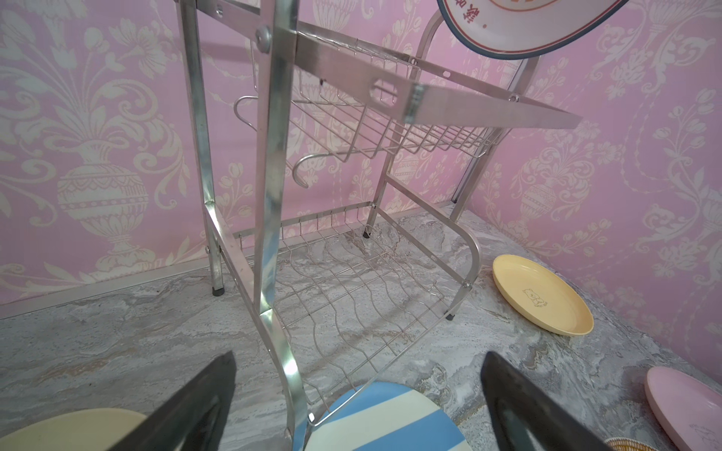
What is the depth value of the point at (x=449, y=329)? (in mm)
433 millimeters
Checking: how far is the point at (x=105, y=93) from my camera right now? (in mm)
268 millimeters
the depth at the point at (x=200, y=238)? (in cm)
42.0 centimeters
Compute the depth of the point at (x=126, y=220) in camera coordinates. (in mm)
342 millimeters
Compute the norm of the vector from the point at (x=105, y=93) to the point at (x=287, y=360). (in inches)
12.7 inches
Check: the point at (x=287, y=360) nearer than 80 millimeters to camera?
Nope
